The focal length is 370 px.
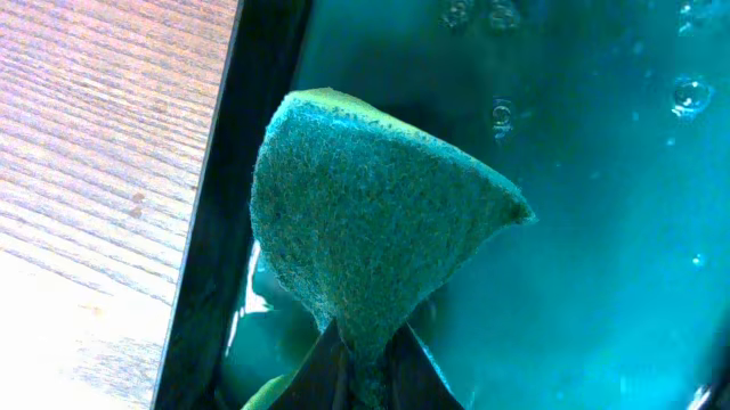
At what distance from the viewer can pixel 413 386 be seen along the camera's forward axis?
0.197 feet

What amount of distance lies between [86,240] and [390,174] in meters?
0.134

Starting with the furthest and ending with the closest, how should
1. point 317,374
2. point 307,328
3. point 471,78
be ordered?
point 307,328 → point 471,78 → point 317,374

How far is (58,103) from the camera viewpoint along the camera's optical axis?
5.28 inches

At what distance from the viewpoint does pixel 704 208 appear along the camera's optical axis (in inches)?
5.04

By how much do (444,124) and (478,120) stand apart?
12mm

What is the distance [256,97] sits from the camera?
0.127 metres

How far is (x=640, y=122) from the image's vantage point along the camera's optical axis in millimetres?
124

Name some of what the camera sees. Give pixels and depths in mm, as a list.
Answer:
- dark green tray (590,224): 131 mm
- green sponge (365,216): 80 mm

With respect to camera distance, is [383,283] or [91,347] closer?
[383,283]

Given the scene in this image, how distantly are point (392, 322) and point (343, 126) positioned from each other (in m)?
0.045

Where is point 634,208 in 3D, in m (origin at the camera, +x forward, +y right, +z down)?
(0.129, 0.094, 0.001)

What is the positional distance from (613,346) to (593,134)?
0.266 ft

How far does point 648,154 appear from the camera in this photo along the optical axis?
12.5 centimetres

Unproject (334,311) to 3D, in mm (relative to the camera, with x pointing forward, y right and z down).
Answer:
(85, -8, 24)

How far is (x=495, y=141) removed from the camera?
127 millimetres

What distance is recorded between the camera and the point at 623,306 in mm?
136

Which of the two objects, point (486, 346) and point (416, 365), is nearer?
point (416, 365)
